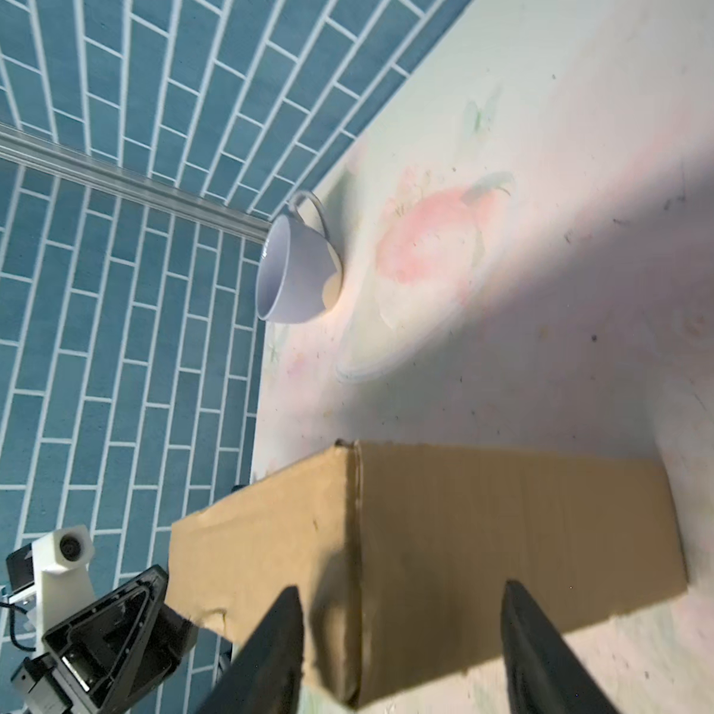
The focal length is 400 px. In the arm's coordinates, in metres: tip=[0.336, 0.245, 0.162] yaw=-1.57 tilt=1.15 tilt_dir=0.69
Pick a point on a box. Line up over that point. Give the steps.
Box: at (400, 531)
Spot straight below the gripper: (394, 598)
Error right in the picture ≈ 0.005 m
Error up in the picture ≈ 0.014 m
Picture right, in the arm's axes = (cos(yaw), sin(yaw)) = (cos(-1.57), sin(-1.57)) = (0.001, -1.000)
Picture up, in the arm's axes = (-sin(yaw), cos(yaw)) = (1.000, 0.001)
Move = error right × picture right + error up × picture up = 0.005 × (0.001, -1.000) + 0.014 × (1.000, 0.001) = (0.014, -0.005) m
Goal = tip + move = (0.336, 0.245) + (0.014, -0.005) = (0.350, 0.240) m
Distance to move = √(0.014² + (-0.005)²) = 0.015 m
Already lined up (within 0.02 m)? 0.015 < 0.02, so yes
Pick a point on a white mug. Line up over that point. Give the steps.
White mug: at (300, 269)
Spot straight below the gripper: (394, 598)
Error right in the picture ≈ -0.297 m
Error up in the picture ≈ 0.258 m
Picture right, in the arm's axes = (cos(yaw), sin(yaw)) = (cos(-1.57), sin(-1.57)) = (0.001, -1.000)
Picture up, in the arm's axes = (-sin(yaw), cos(yaw)) = (1.000, 0.001)
Move = error right × picture right + error up × picture up = -0.297 × (0.001, -1.000) + 0.258 × (1.000, 0.001) = (0.258, 0.297) m
Goal = tip + move = (0.336, 0.245) + (0.258, 0.297) = (0.594, 0.542) m
Distance to move = √(0.258² + 0.297²) = 0.393 m
Already lined up (within 0.02 m)? 0.393 ≥ 0.02, so no
